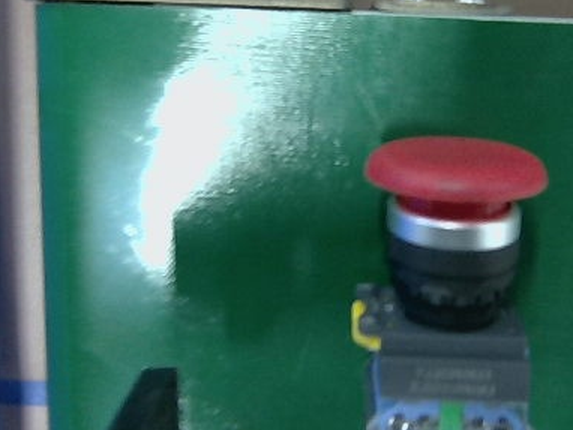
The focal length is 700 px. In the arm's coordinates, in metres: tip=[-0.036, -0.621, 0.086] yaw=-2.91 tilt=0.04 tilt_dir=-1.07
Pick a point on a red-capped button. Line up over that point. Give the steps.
Red-capped button: at (444, 177)
Spot straight below the gripper: (390, 383)
Error right in the picture: about 0.013 m
Error up in the picture: about 0.047 m
Picture right, in the arm's axes = (cos(yaw), sin(yaw)) = (cos(-2.91), sin(-2.91)) = (-0.973, -0.230)
Picture up, in the arm's axes = (-sin(yaw), cos(yaw)) = (0.230, -0.973)
Move = error right * picture right + error up * picture up = 0.013 * (-0.973, -0.230) + 0.047 * (0.230, -0.973) = (-0.002, -0.049) m
New position = tip + move = (-0.036, -0.621) + (-0.002, -0.049) = (-0.038, -0.670) m
Distance to move = sqrt((-0.002)^2 + (-0.049)^2) = 0.049 m
Lined up before the move (within 0.02 m)? 0.049 >= 0.02, so no
